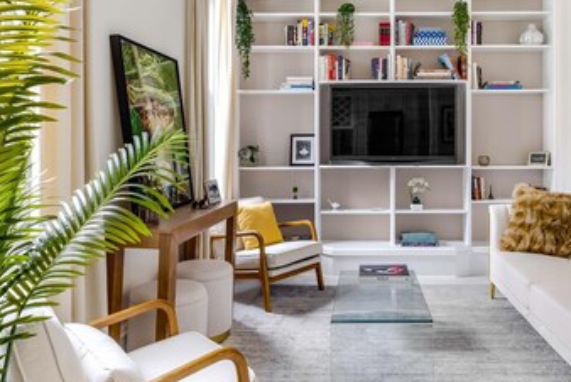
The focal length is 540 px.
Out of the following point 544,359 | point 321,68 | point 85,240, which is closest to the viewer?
point 85,240

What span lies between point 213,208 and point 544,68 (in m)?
3.47

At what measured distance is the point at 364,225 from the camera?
17.3 feet

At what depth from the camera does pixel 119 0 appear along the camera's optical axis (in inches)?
117

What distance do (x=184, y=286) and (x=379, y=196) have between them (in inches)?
102

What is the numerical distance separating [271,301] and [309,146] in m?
1.62

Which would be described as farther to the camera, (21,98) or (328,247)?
(328,247)

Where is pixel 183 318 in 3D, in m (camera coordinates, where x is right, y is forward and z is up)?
(-0.50, 2.97, -0.64)

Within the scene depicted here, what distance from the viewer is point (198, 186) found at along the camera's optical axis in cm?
390

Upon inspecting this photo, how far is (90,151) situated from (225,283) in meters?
1.23

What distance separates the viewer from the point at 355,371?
3006mm

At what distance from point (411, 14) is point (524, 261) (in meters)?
2.45

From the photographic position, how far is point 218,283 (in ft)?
11.0

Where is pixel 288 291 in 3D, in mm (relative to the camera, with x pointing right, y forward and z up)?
(47, 4543, -808)

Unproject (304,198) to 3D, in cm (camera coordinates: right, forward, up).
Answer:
(21, 529, -6)

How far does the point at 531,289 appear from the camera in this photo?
3060 mm

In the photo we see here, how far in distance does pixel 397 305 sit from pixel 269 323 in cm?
118

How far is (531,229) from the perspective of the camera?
12.2 ft

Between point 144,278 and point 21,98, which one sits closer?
point 21,98

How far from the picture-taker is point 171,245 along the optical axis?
2656 millimetres

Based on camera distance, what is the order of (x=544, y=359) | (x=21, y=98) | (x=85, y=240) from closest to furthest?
(x=21, y=98) → (x=85, y=240) → (x=544, y=359)

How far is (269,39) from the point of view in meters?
5.27

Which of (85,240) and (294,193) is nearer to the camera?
(85,240)
